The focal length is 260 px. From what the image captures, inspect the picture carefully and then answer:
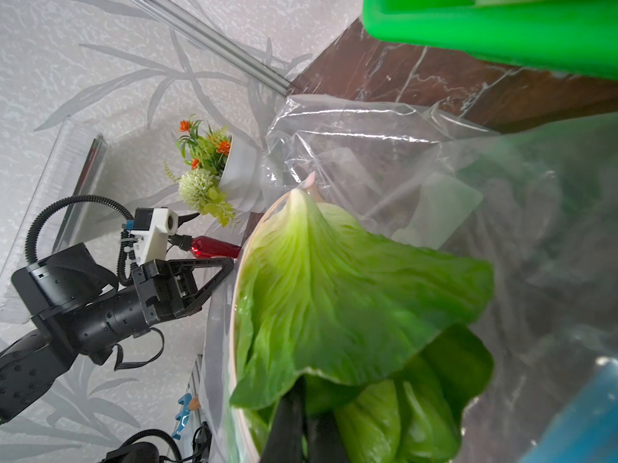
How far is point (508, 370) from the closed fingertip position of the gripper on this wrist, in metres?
0.12

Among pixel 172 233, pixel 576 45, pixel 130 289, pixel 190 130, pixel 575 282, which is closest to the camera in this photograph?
pixel 576 45

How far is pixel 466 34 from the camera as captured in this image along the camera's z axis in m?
0.11

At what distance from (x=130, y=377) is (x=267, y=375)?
74.6 cm

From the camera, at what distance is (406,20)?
148mm

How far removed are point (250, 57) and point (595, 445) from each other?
790 millimetres

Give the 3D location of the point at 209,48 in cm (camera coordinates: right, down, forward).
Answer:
(-24.7, -42.0, 63.8)

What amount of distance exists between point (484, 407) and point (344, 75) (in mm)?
424

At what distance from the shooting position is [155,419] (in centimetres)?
65.3

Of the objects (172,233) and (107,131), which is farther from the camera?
(107,131)

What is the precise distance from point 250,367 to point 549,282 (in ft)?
0.53

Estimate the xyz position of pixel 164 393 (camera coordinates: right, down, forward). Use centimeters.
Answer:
(-37.5, 39.3, 65.9)

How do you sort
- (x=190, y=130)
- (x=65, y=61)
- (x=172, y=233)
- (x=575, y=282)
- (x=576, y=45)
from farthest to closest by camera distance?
(x=65, y=61) > (x=190, y=130) > (x=172, y=233) > (x=575, y=282) > (x=576, y=45)

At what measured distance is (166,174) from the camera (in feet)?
2.04

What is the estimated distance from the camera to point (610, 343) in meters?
0.12

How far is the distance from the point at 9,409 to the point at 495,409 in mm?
445

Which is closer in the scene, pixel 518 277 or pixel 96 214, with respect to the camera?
pixel 518 277

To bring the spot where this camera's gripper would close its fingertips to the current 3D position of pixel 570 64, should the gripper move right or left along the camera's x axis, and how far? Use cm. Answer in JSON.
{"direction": "right", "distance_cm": 8.3}

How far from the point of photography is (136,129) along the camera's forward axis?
0.59 metres

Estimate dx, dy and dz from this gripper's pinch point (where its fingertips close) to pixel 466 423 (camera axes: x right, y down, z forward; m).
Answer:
(0.095, 0.054, 0.060)

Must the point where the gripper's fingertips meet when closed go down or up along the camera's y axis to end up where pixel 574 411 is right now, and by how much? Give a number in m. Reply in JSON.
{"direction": "down", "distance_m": 0.026}

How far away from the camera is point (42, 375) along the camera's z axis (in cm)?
27.6

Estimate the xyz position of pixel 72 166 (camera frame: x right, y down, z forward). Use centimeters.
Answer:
(-41.8, -10.7, 44.7)

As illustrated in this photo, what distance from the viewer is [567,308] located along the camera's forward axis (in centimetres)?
13.4

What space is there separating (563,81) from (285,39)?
0.56 meters

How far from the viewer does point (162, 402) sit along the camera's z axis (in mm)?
657
